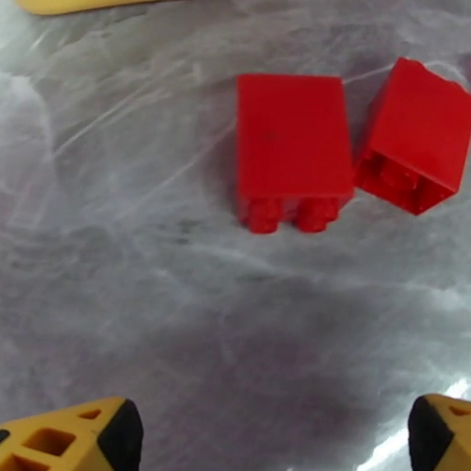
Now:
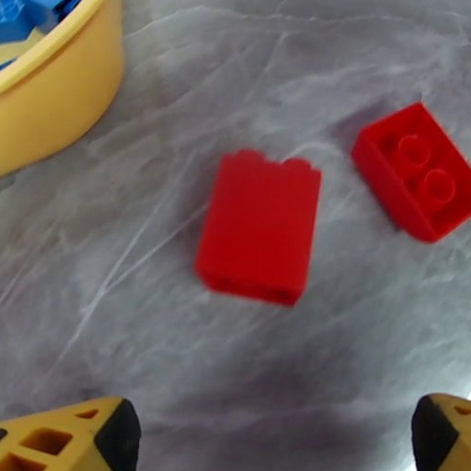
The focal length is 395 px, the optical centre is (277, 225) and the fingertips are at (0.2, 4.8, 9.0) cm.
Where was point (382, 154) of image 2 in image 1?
out of view
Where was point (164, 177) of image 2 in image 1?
[313, 45]
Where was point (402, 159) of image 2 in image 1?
out of view
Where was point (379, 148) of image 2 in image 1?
out of view
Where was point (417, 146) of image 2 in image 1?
out of view
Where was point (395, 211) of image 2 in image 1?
out of view
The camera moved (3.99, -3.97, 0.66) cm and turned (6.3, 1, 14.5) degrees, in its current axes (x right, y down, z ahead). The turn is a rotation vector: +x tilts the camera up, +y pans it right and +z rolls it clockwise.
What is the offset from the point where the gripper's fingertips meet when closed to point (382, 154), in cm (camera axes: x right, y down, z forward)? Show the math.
Same point in image 1: out of view, so can't triangulate
Estimated depth: about 13.8 cm
Right of the camera: about 3.8 cm
Down from the camera: about -2.6 cm
Offset = (right, down, depth) - fingertips = (3.8, -2.6, 13.8) - (0.2, 4.8, 9.0) = (3.6, -7.4, 4.8) cm
Between the fingers? no
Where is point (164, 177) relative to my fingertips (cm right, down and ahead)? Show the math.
Same point in image 1: (313, 45)
Lens distortion: small
With the camera's turn undone = (313, 45) rotated by (-6.3, -1, -14.5) degrees = (266, 93)
Parallax in x = 266 - 164 = 102 px
Pixels from centre = 266 - 277 = -11 px
Depth = (focal length * move right - pixels from centre * move ahead) / parallax = (395 * 3.99 - (-11) * 0.66) / 102 = (1576.05 - (-7.26)) / 102 = 1583.31 / 102 = 15.5 cm
Right of the camera: about -4.6 cm
Down from the camera: about -2.0 cm
Offset = (right, down, depth) - fingertips = (-4.6, -2.0, 15.5) - (0.2, 4.8, 9.0) = (-4.8, -6.8, 6.5) cm
Between the fingers? no
